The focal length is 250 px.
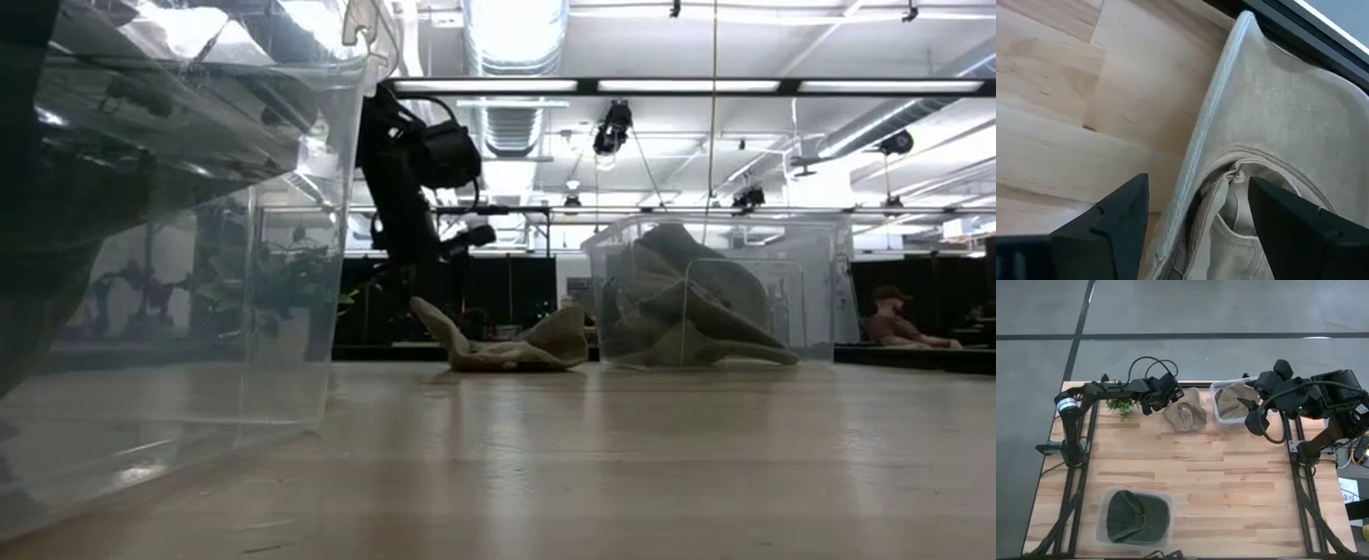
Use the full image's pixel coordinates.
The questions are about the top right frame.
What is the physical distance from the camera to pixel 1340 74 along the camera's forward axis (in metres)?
0.203

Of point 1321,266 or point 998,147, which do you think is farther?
point 998,147

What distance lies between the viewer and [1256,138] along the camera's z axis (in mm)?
162

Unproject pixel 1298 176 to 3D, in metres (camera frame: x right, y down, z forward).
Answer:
(0.076, 0.024, 0.164)

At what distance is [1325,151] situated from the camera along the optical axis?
6.72 inches

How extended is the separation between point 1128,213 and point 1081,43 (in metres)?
0.100

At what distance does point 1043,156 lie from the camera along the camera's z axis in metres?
0.128

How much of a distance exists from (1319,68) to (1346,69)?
30mm

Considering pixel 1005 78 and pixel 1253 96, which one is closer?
pixel 1005 78

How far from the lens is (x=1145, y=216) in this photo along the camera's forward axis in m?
0.096

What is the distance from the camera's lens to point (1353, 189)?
0.163 m

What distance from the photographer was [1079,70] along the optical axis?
5.21 inches

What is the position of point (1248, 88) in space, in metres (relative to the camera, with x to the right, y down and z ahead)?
(0.042, -0.033, 0.161)

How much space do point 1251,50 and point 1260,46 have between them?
1.3cm

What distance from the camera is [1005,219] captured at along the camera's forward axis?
12.4 cm

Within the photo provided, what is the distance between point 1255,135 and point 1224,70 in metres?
0.055

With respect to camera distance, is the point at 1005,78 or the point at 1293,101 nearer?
the point at 1005,78
